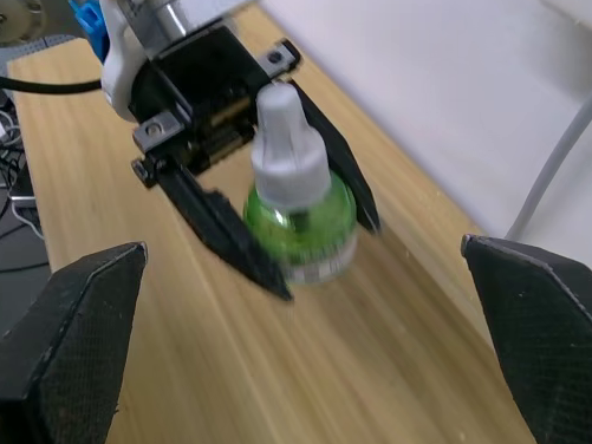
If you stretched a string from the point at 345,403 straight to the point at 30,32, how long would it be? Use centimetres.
Around 25.1 cm.
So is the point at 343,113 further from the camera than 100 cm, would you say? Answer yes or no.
No.
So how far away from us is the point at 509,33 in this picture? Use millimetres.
Around 262 mm.
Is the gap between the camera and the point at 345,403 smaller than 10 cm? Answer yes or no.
No.
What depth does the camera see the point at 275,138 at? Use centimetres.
Around 14.4 cm.
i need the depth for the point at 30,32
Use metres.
Around 0.204 m.
